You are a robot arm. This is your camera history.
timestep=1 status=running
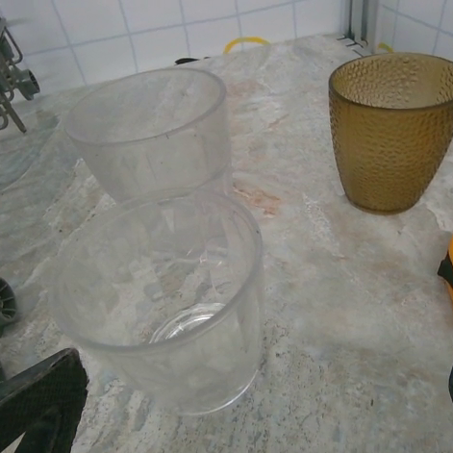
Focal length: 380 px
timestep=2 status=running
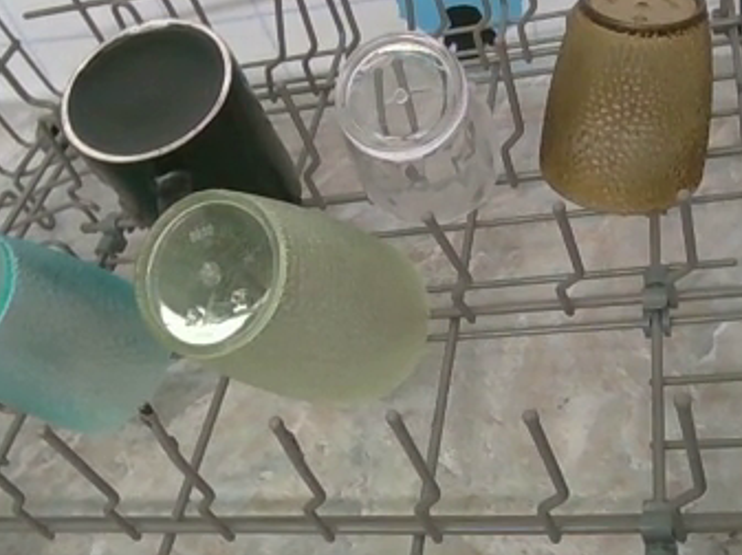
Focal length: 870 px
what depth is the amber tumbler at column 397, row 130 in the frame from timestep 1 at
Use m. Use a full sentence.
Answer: In camera coordinates, the amber tumbler at column 397, row 130 in the frame from timestep 1 has a depth of 0.186 m.
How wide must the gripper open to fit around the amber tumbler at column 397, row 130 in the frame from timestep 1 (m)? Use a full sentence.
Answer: The breadth of the amber tumbler at column 397, row 130 in the frame from timestep 1 is about 0.066 m.
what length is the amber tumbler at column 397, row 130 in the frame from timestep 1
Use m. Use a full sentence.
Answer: The actual length of the amber tumbler at column 397, row 130 in the frame from timestep 1 is close to 0.096 m.
